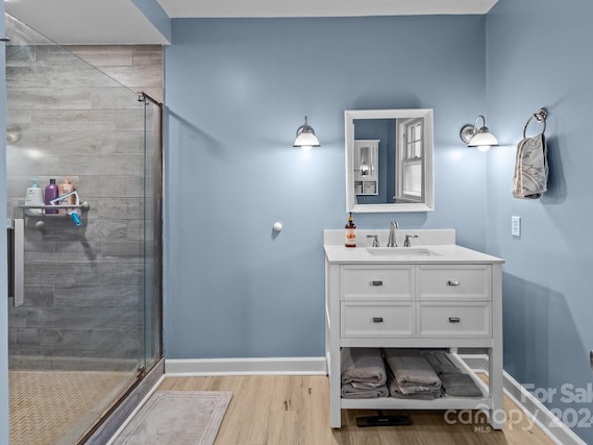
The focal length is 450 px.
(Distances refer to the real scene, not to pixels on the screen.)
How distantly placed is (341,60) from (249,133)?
79 centimetres

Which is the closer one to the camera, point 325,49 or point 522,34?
point 522,34

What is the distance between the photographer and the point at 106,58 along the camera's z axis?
300 cm

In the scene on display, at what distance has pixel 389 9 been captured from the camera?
293cm

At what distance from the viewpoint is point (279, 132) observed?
303 cm

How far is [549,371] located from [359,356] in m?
0.97

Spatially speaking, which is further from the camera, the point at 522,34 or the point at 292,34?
the point at 292,34

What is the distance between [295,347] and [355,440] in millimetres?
911

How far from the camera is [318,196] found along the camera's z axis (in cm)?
305

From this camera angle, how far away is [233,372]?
305 cm

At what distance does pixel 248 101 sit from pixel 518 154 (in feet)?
5.60

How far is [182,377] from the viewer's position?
119 inches

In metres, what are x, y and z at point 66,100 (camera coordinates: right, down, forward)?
(-0.97, -0.51, 1.87)

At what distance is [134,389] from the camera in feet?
8.34

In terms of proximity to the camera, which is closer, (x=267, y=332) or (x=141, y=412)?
(x=141, y=412)

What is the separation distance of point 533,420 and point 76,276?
94.8 inches

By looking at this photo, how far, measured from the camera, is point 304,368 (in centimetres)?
306

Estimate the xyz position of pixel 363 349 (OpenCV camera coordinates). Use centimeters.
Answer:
(41, 77, 271)

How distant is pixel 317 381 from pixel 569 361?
4.84ft

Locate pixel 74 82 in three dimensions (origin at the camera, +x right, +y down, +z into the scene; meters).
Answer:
(-0.97, -0.61, 1.94)

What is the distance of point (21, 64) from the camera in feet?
5.13
